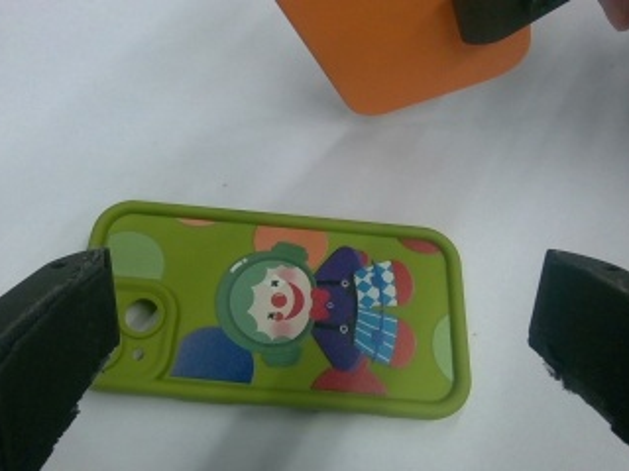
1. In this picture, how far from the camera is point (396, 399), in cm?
approximately 15.6 cm
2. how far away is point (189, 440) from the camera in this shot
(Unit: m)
approximately 0.153 m
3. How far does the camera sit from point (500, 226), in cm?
approximately 20.3 cm
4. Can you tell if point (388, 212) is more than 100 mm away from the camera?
yes
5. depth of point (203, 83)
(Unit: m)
approximately 0.217 m
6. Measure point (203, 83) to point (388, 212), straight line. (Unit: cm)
approximately 11.5 cm
